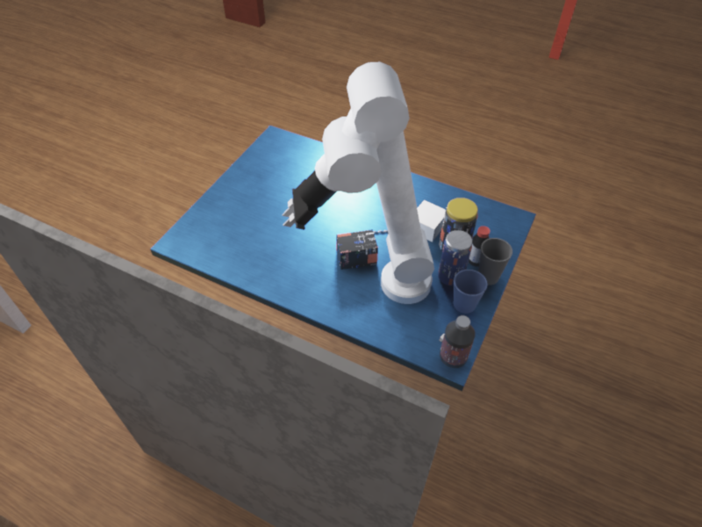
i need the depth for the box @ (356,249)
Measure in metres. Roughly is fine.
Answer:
1.5
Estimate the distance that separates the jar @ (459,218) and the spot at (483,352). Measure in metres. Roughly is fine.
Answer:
0.9
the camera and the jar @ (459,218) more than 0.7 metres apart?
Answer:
Yes.
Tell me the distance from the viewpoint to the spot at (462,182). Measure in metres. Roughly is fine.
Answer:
2.9
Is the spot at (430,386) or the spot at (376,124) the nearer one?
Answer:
spot at (376,124)
